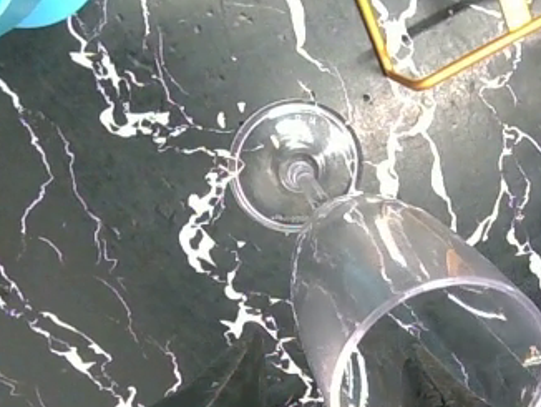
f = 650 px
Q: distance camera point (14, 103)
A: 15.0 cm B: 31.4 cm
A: B
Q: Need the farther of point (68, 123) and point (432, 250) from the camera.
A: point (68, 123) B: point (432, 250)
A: A
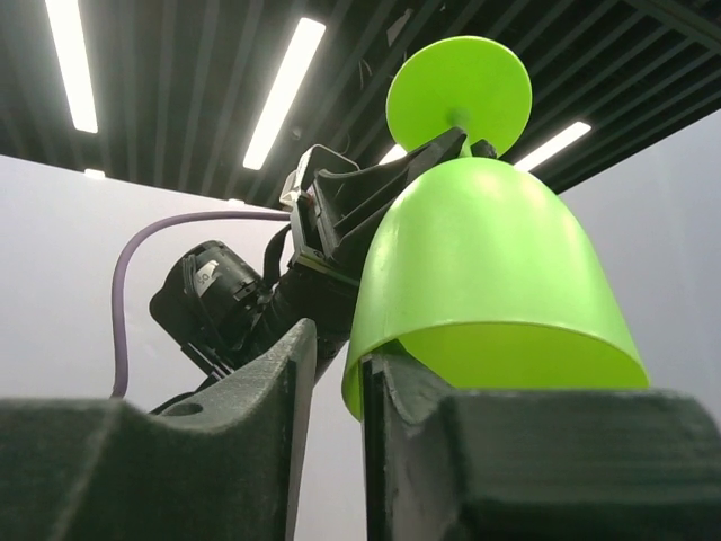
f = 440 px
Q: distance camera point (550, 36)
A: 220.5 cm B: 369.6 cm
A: A
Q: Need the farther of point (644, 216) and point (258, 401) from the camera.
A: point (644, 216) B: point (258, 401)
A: A
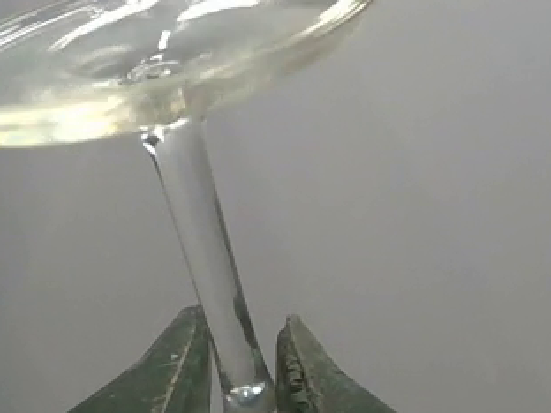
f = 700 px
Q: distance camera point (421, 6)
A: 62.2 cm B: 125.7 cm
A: A
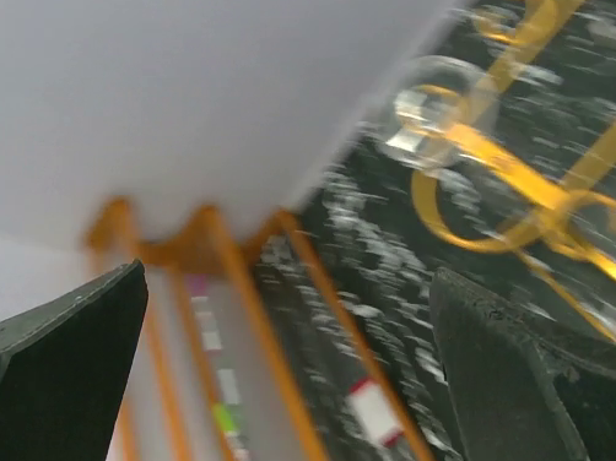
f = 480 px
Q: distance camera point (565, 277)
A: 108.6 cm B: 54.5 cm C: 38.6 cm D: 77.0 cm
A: B
